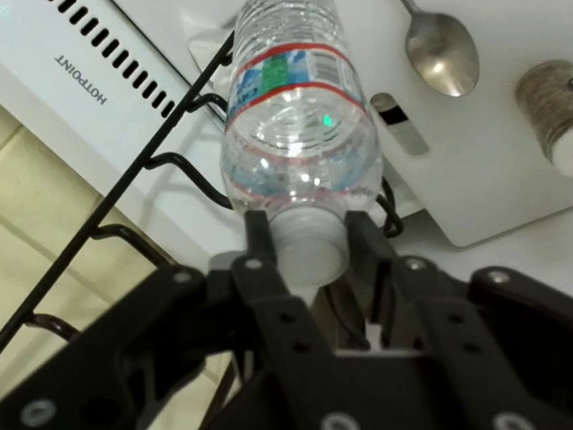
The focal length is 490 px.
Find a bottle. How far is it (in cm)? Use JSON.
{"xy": [301, 159], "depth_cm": 17.8}
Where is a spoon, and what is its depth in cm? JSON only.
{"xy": [440, 43], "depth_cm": 34.4}
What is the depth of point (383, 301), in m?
0.133
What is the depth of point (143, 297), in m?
0.111
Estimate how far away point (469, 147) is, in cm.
40.5
